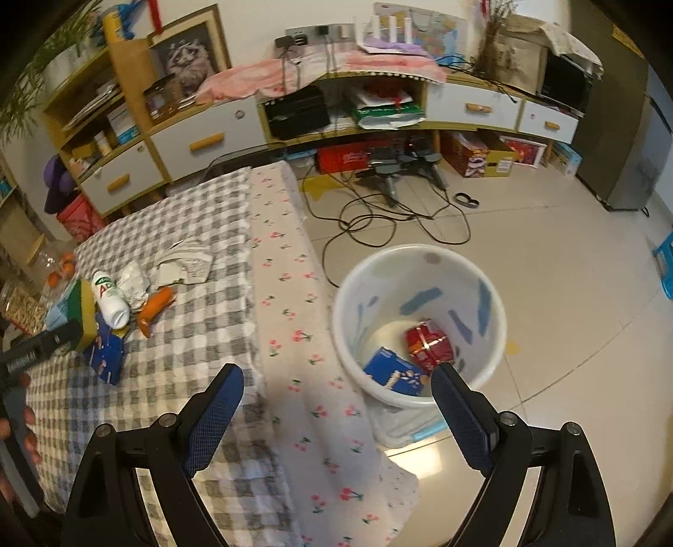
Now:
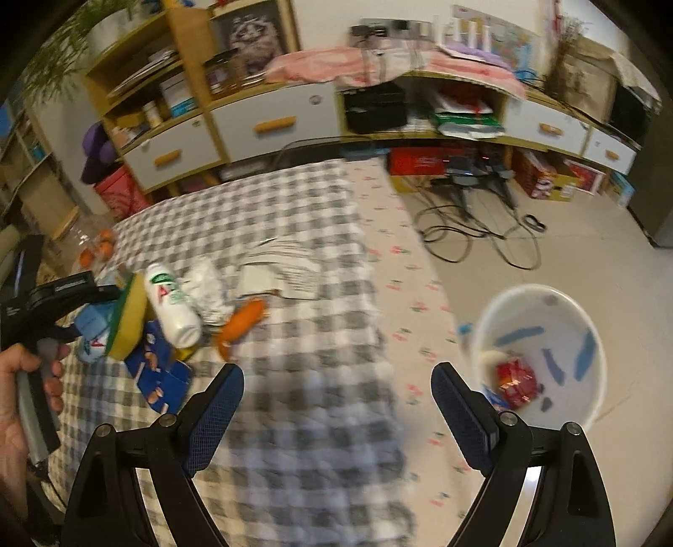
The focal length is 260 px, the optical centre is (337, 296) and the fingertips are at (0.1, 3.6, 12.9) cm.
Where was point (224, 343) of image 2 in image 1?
[143, 322]
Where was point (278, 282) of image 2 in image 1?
[182, 273]
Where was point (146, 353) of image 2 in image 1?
[96, 339]
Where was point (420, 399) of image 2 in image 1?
[279, 351]
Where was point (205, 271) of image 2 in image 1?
[131, 271]
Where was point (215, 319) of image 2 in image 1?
[138, 306]
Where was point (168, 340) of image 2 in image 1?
[107, 323]
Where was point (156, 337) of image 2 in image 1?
[100, 323]
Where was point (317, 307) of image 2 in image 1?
[207, 288]
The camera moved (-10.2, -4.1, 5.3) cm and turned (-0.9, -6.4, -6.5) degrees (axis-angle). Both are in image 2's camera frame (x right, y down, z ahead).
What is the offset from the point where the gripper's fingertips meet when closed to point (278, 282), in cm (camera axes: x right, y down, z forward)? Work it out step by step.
Same point in image 1: (182, 273)
Lens distortion: too large to triangulate
Depth by eye ≈ 25.8 cm
Right of the camera = (x - centre x) * depth / focal length = (278 - 337) * 25.8 / 260 = -5.9 cm
Down from the camera = (y - centre y) * depth / focal length = (282 - 296) * 25.8 / 260 = -1.4 cm
From the fingertips = (right, down, depth) - fingertips = (-5.9, -1.4, 25.8) - (0.1, 3.6, 12.9) = (-6.0, -5.0, 12.9) cm
Would closing now pinch that exact spot? no
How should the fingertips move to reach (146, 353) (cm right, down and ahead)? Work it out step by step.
Same point in image 1: (96, 339)
Lens distortion: too large to triangulate
Depth by eye ≈ 20.8 cm
Right of the camera ≈ -19.6 cm
Down from the camera ≈ 5.9 cm
From the fingertips = (right, down, depth) - fingertips = (-19.6, 5.9, 20.8) - (0.1, 3.6, 12.9) = (-19.7, 2.3, 7.9) cm
Would closing now pinch that exact spot? no
